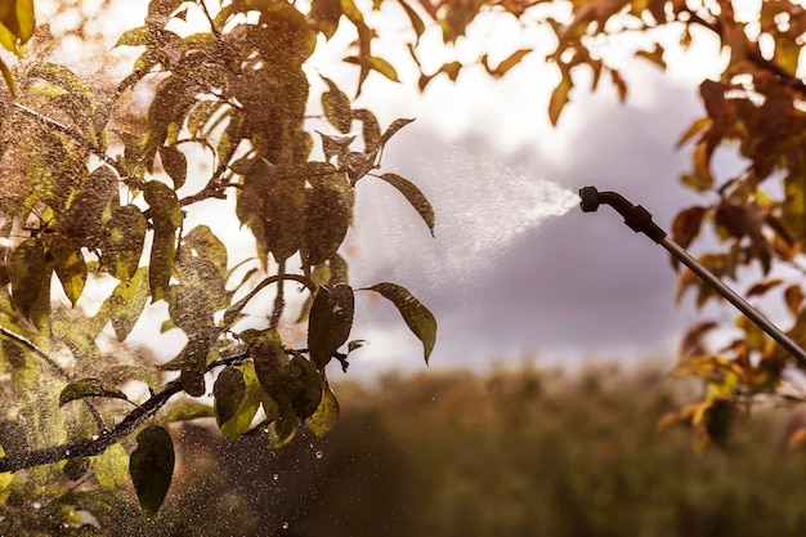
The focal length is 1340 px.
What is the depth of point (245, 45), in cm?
113.8
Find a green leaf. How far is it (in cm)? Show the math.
Location: (326, 211)
Edges: (322, 262), (330, 165)
Span in pixels = √((330 − 322)² + (262 − 165)²) = 97 px
Physical span ≈ 8.3 cm
Depth = focal length × physical span / span in pixels = 1340 × 8.3 / 97 = 114.7 cm
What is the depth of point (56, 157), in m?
1.108
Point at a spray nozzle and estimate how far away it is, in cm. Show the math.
Location: (623, 209)
Edges: (580, 189), (665, 233)
Span in pixels = √((665 − 580)² + (233 − 189)²) = 96 px
Physical span ≈ 8.8 cm
Depth = focal length × physical span / span in pixels = 1340 × 8.8 / 96 = 122.8 cm
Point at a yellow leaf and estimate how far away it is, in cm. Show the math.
Location: (559, 99)
Edges: (551, 124), (568, 75)
Span in pixels = √((568 − 551)² + (124 − 75)²) = 52 px
Physical span ≈ 6.6 cm
Depth = focal length × physical span / span in pixels = 1340 × 6.6 / 52 = 170.1 cm
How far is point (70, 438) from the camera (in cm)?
116.9
